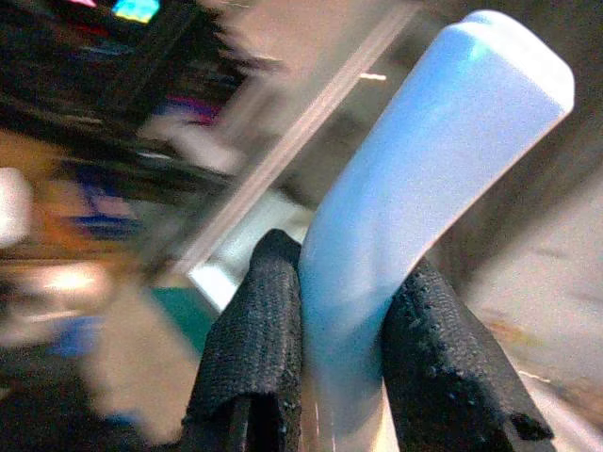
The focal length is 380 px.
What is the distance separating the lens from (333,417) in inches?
3.20

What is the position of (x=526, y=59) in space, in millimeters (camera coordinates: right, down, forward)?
(36, -26, 61)

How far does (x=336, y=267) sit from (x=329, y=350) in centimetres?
1.7

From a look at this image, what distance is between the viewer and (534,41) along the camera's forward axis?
0.212ft

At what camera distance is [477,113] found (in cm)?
6.2

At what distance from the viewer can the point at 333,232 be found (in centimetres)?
7.0

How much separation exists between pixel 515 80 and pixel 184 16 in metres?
0.995

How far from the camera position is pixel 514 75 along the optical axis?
60 millimetres

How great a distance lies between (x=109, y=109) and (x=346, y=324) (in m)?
1.003

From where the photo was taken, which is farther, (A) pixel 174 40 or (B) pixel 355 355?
(A) pixel 174 40

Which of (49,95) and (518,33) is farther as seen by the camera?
(49,95)

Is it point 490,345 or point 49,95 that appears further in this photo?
point 49,95

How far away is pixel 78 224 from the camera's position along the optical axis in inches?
39.25

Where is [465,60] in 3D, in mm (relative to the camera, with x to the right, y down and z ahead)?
(27, -26, 61)

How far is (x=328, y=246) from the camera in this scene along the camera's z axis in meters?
0.071

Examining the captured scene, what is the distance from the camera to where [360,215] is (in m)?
0.068

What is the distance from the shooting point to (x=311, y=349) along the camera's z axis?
0.248 ft

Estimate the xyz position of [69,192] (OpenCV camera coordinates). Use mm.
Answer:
(-596, -75, 985)
